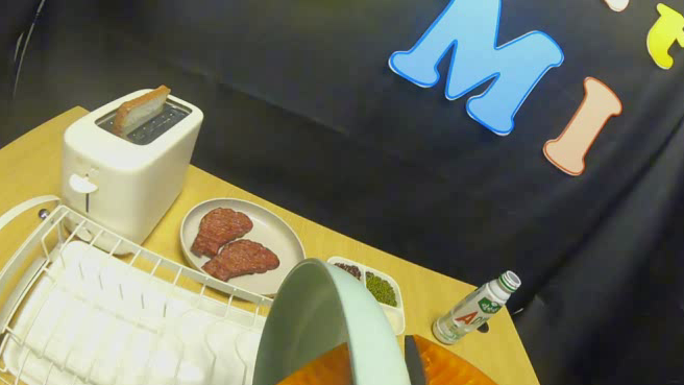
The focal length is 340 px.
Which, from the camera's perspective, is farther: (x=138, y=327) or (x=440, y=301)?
(x=440, y=301)

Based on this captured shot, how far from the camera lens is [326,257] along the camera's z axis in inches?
24.79

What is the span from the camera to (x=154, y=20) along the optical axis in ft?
1.743

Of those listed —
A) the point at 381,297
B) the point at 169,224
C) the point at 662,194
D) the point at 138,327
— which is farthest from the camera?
the point at 662,194

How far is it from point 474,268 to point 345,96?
2.234ft

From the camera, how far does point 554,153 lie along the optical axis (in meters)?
0.773

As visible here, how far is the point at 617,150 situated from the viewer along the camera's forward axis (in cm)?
76.9

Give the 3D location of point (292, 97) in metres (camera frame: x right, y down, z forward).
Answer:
(-0.104, -0.218, 0.660)

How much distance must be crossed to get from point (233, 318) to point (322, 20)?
602mm

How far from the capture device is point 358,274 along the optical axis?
596 millimetres

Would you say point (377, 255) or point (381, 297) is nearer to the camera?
point (381, 297)

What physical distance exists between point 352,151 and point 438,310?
424mm

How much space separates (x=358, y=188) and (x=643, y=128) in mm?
914

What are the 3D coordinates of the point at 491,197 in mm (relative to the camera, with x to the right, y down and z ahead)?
(386, 13, 825)

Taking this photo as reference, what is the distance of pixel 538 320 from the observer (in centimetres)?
90.5

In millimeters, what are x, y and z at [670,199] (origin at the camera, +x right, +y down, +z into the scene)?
(975, 11, 665)

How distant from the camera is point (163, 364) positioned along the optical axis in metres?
0.300

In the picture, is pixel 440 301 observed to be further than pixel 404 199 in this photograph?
No

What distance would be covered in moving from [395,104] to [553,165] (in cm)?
48.0

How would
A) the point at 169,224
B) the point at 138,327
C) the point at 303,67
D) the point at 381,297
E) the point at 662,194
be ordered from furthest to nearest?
the point at 662,194
the point at 303,67
the point at 381,297
the point at 169,224
the point at 138,327

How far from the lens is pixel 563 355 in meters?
0.771

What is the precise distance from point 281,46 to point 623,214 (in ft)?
3.587

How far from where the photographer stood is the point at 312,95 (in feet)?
2.173
